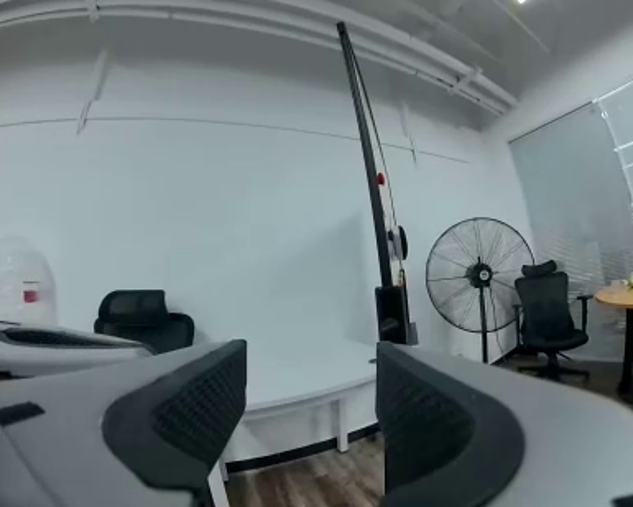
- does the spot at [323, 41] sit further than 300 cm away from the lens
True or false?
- False
